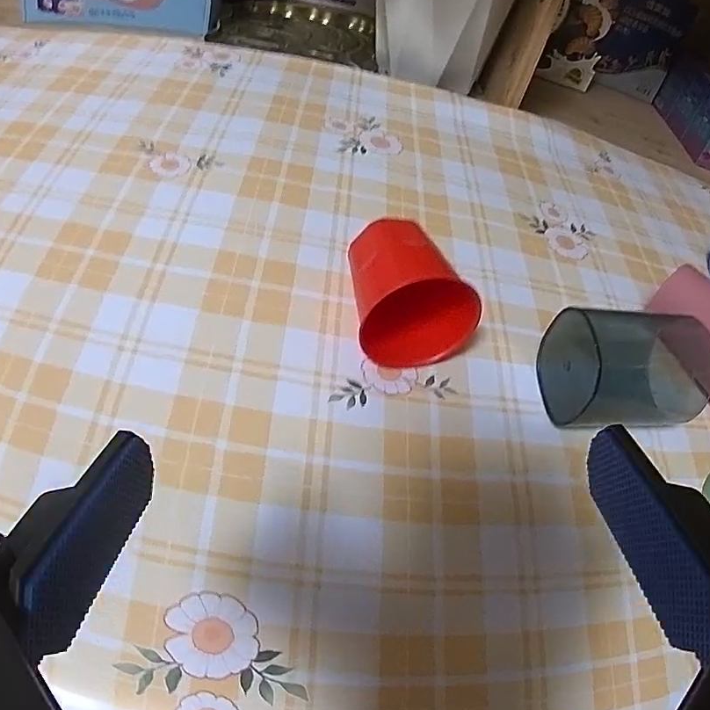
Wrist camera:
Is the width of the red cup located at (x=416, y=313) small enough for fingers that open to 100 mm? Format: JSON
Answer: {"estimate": true}
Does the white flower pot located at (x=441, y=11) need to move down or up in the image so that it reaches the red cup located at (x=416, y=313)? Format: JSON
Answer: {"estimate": "down"}
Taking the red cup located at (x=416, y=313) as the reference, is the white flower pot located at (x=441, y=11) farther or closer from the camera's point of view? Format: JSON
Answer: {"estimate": "farther"}
